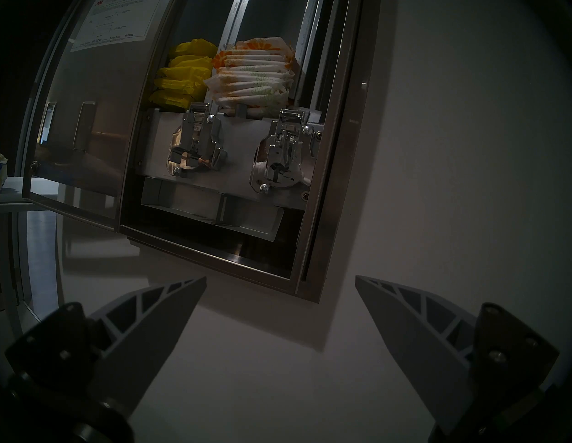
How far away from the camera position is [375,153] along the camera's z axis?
0.27 meters

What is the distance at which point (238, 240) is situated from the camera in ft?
0.90

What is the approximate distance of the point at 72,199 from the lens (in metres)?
0.41

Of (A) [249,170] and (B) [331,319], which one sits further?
(B) [331,319]

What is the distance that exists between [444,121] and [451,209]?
111 mm

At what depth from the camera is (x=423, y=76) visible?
251 mm

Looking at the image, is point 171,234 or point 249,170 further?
point 171,234

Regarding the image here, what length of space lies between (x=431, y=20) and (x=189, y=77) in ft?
1.17

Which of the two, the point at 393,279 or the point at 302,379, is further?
the point at 302,379

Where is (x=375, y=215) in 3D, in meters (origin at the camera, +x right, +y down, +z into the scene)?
(0.112, -0.008, 0.276)

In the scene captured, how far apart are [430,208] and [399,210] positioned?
0.04 meters

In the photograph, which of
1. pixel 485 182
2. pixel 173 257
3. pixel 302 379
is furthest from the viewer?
pixel 173 257

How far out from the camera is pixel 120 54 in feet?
0.97

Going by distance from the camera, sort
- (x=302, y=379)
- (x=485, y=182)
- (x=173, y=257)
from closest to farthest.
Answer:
(x=485, y=182)
(x=302, y=379)
(x=173, y=257)

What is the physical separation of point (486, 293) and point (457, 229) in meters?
0.10

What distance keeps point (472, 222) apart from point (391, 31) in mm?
275

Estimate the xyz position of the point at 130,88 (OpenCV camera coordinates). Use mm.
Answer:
(-248, -212, 303)

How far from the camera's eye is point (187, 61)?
28.6 cm

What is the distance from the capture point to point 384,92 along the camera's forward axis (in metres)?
0.26

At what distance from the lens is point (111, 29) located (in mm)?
292

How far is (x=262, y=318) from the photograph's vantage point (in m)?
0.32

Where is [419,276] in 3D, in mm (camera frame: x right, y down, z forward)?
(169, 69, 267)

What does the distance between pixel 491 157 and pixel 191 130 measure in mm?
385
